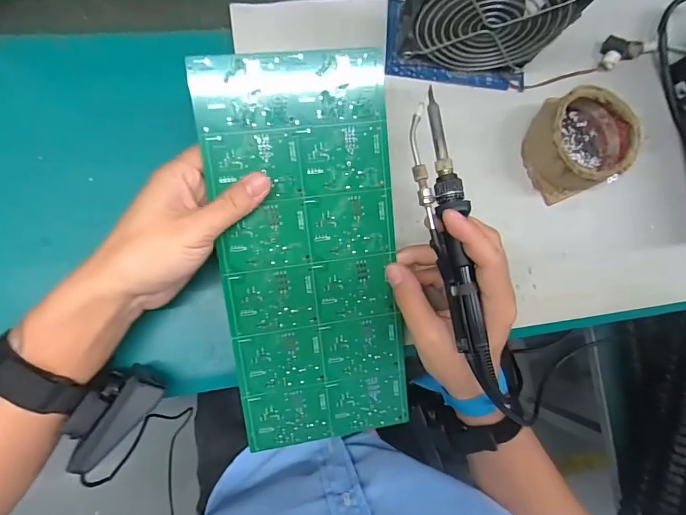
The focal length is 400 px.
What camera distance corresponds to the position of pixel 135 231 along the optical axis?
0.842 feet

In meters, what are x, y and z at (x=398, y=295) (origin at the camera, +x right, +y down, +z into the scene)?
(0.042, 0.030, 0.312)

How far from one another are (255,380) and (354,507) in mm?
146

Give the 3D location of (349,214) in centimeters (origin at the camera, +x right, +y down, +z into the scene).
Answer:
(0.5, -3.3, 30.9)

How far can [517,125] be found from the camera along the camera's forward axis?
391 mm

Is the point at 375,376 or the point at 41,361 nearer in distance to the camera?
the point at 41,361

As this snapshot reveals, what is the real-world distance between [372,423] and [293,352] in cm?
9.4

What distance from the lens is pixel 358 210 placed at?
1.015ft

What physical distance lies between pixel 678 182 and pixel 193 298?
47.8cm

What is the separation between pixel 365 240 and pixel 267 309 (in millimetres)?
93

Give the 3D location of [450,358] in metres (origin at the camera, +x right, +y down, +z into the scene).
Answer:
(0.078, 0.073, 0.292)

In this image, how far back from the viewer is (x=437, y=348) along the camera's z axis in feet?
0.964

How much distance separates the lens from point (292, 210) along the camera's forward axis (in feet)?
0.989

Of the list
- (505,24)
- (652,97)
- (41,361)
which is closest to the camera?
(41,361)

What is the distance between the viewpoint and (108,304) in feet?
0.841

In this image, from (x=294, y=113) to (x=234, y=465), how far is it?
41.7 cm

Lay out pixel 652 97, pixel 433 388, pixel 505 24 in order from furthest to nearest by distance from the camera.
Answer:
pixel 652 97
pixel 433 388
pixel 505 24

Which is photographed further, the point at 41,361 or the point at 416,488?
the point at 416,488

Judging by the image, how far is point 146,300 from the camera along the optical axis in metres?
0.281

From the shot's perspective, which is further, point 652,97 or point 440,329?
point 652,97

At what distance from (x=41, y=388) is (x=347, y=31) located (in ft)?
1.154

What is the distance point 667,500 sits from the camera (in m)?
0.625

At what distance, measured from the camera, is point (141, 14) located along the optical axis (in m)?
0.346
